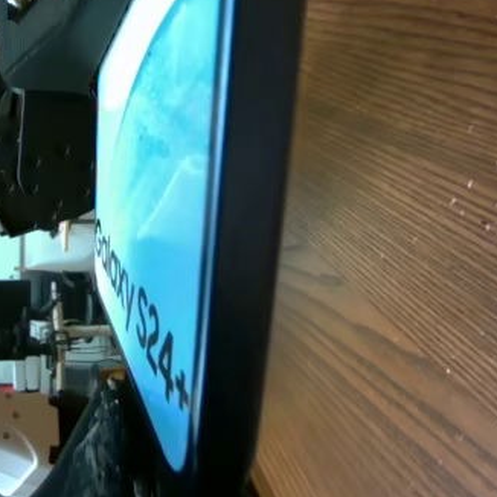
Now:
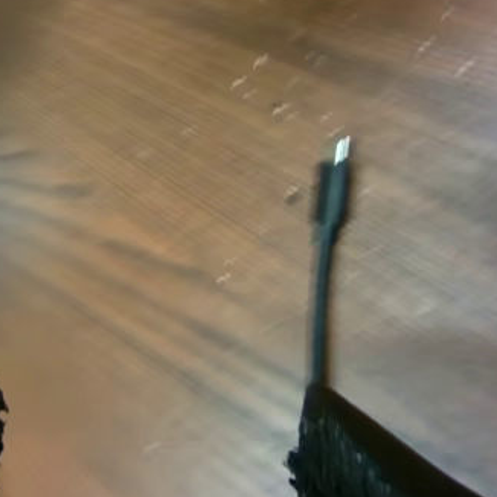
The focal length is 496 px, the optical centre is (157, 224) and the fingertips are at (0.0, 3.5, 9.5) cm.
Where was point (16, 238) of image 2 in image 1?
[294, 313]
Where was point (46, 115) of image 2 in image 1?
[314, 220]
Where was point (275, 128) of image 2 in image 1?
[488, 241]
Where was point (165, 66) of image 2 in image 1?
[396, 185]
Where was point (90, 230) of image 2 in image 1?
[345, 314]
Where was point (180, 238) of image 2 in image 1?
[412, 330]
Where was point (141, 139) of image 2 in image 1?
[379, 243]
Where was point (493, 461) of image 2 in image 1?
out of view
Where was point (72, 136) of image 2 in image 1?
[331, 237]
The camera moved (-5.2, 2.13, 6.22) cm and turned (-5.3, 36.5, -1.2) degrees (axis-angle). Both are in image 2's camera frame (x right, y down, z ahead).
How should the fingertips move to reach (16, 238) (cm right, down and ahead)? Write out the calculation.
Match in image 1: (294, 313)
Lens distortion: small
With the camera's turn undone = (294, 313) rotated by (5.3, -36.5, 1.2) degrees = (-35, 266)
Parallax in x = -35 − 16 = -51 px
Pixels from centre = -35 − 157 = -192 px
Depth = (focal length × move right − pixels from centre × move ahead) ÷ parallax = (496 × (-5.2) − (-192) × 6.22) ÷ (-51) = (-2579.2 − (-1194.24)) ÷ (-51) = -1384.96 ÷ (-51) = 27.2 cm
Right of the camera = (x − centre x) × depth ÷ focal length = (16 − 157) × 27.2 ÷ 496 = -7.7 cm
Down from the camera = (y − centre y) × depth ÷ focal length = (238 − 224) × 27.2 ÷ 496 = 0.8 cm
Offset = (right, down, depth) − fingertips = (-7.7, 0.8, 27.2) − (0.0, 3.5, 9.5) = (-7.7, -2.7, 17.7) cm
If I closed now, would that point be between the fingertips? no
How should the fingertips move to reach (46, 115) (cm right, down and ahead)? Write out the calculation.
Match in image 1: (314, 220)
Lens distortion: small
With the camera's turn undone = (314, 220) rotated by (5.3, -36.5, 1.2) degrees = (-13, 172)
Parallax in x = -13 − 46 = -59 px
Pixels from centre = -13 − 157 = -170 px
Depth = (focal length × move right − pixels from centre × move ahead) ÷ parallax = (496 × (-5.2) − (-170) × 6.22) ÷ (-59) = (-2579.2 − (-1057.4)) ÷ (-59) = -1521.8 ÷ (-59) = 25.8 cm
Right of the camera = (x − centre x) × depth ÷ focal length = (46 − 157) × 25.8 ÷ 496 = -5.8 cm
Down from the camera = (y − centre y) × depth ÷ focal length = (115 − 224) × 25.8 ÷ 496 = -5.7 cm
Offset = (right, down, depth) − fingertips = (-5.8, -5.7, 25.8) − (0.0, 3.5, 9.5) = (-5.8, -9.2, 16.3) cm
If I closed now, would that point be between the fingertips? no
